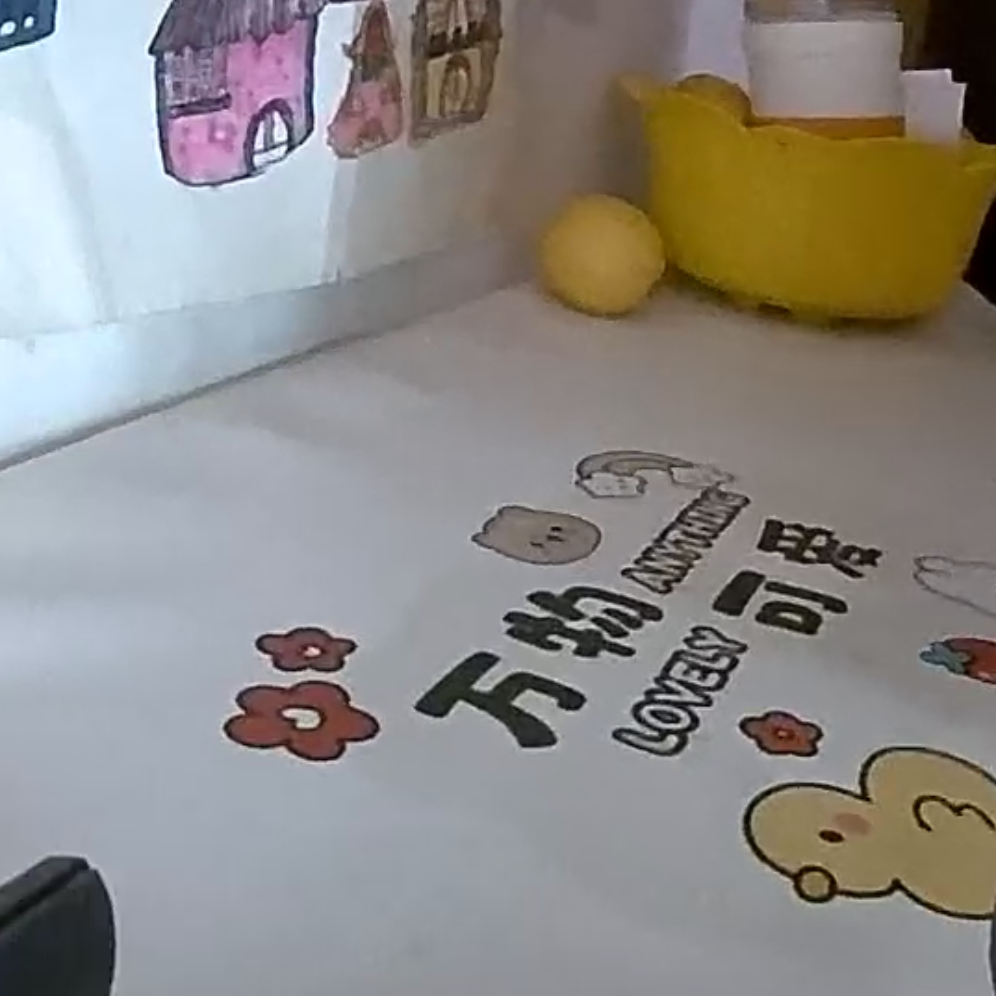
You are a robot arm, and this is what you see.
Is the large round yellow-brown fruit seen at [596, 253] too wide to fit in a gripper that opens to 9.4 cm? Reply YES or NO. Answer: NO
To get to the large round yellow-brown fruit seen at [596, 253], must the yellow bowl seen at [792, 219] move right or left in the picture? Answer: left
